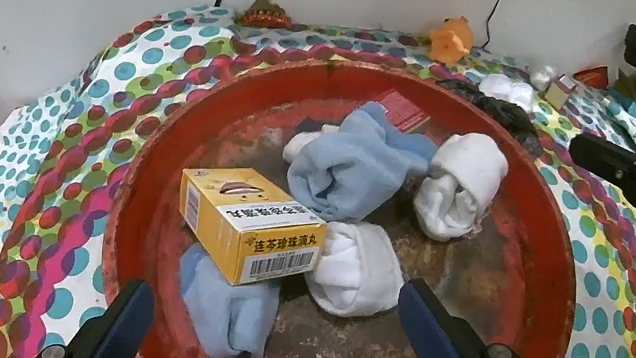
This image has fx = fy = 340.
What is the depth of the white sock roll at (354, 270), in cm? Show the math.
Physical size ≈ 5.2 cm
Edge pixels: (354, 223), (354, 317)
Size in the image = 317 - 223 = 94 px
Distance from the camera = focal length * physical size / size in the image = 340 * 5.2 / 94 = 18.8 cm
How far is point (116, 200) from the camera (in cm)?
20.5
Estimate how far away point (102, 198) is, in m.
0.251
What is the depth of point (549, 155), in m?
0.288
